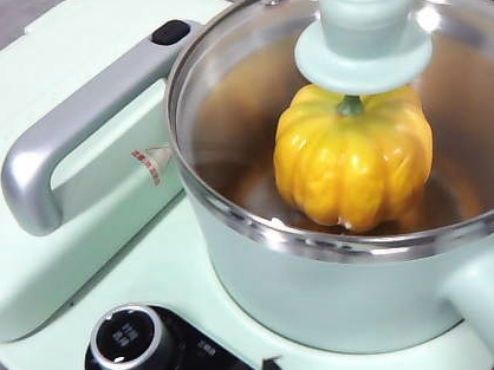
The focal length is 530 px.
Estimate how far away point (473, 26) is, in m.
0.232
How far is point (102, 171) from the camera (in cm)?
27.5
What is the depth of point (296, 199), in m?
0.271
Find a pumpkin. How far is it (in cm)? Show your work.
Pixel: (352, 153)
Opposite edges: (274, 156), (430, 160)
Size in pixels = sqrt((430 - 274)^2 + (160 - 156)^2) = 156 px
Physical size ≈ 7.5 cm
Distance from the camera = focal length * physical size / size in pixels = 530 * 7.5 / 156 = 25.5 cm
